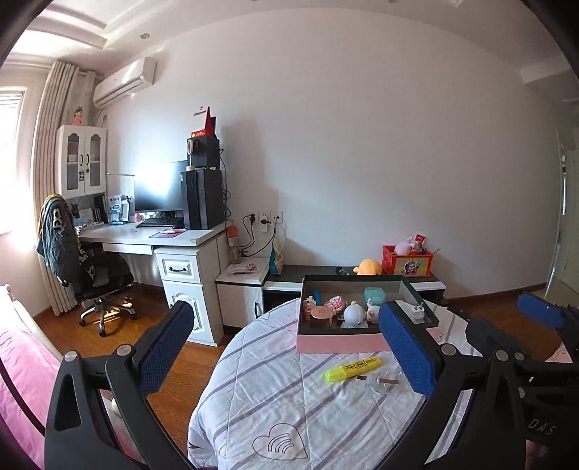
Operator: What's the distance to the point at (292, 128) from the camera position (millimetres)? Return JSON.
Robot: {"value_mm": 1408}
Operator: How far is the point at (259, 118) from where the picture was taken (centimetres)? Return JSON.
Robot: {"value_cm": 142}
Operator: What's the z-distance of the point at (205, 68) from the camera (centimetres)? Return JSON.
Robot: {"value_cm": 136}
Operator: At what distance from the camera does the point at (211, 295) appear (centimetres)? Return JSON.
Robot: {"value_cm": 126}
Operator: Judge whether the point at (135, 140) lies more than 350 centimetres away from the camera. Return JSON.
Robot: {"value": false}
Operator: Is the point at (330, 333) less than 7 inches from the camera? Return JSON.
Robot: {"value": false}
